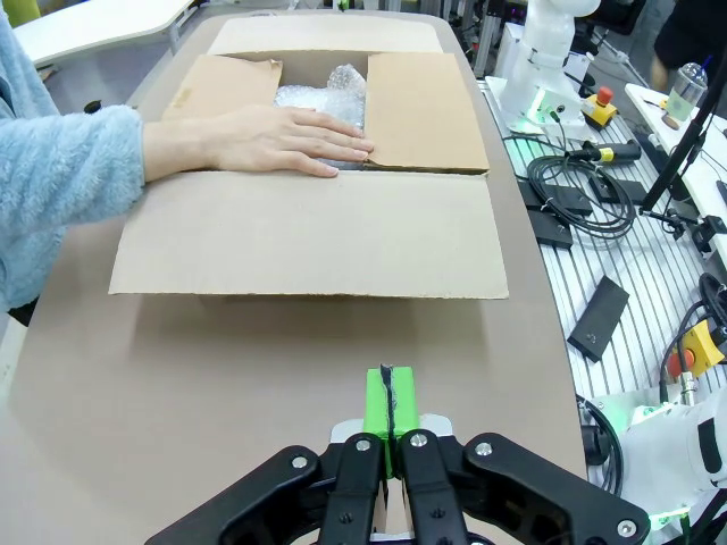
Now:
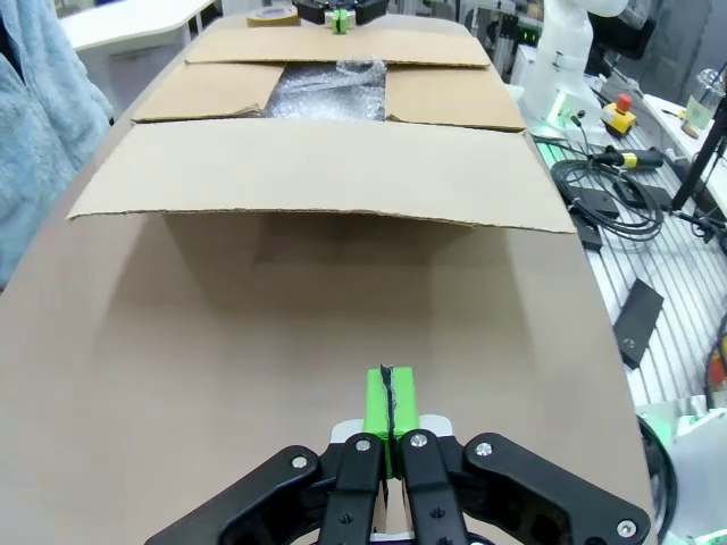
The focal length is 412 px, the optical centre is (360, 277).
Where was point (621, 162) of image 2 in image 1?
[598, 158]
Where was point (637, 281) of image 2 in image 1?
[605, 278]
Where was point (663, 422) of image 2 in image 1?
[620, 412]
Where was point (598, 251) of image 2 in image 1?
[568, 249]
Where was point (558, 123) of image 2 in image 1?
[537, 118]
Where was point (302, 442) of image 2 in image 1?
[302, 442]
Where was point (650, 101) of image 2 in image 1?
[632, 91]
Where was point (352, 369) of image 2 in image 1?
[343, 381]
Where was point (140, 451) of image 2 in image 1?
[177, 453]
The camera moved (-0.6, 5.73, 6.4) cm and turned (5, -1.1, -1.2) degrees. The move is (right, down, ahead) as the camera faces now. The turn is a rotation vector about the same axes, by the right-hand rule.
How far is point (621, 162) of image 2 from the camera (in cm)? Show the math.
In image 1: (598, 158)
Lens distortion: too large to triangulate
Estimated depth ≈ 71.2 cm
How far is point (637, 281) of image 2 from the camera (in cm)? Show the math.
In image 1: (605, 278)
Lens distortion: too large to triangulate
Estimated depth ≈ 53.4 cm
